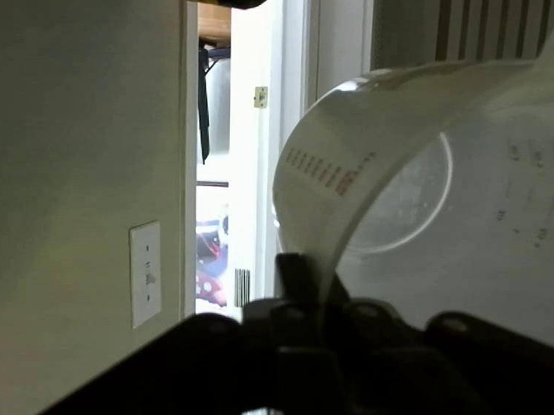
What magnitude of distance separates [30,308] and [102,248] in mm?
111

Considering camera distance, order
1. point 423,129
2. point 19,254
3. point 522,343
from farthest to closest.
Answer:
point 19,254 → point 423,129 → point 522,343

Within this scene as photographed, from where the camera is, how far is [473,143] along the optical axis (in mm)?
234

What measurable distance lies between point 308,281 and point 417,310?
107 millimetres

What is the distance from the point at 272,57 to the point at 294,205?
1783 mm

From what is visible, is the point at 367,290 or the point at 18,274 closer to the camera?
the point at 367,290

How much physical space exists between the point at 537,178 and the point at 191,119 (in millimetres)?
540

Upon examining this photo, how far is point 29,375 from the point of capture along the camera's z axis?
0.46 m

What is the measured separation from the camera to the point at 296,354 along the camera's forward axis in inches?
4.07

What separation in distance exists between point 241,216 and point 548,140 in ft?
6.21

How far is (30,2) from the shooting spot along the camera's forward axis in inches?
16.53

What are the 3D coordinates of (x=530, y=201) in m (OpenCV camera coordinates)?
(0.096, -0.002, 0.223)

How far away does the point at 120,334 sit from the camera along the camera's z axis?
1.959ft

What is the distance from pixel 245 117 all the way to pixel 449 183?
1.76 metres

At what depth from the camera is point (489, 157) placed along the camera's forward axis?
0.23 m

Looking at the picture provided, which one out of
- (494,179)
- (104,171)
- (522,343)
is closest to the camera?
(522,343)

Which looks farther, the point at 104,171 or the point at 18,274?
the point at 104,171

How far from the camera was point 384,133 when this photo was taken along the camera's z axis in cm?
15.6

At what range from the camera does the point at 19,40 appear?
41.3 cm

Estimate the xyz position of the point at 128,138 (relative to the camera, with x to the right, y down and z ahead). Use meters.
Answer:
(-0.161, -0.075, 0.574)

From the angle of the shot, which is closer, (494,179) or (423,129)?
(423,129)

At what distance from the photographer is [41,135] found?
0.45m

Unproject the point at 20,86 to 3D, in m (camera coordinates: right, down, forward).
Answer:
(-0.207, -0.099, 0.418)
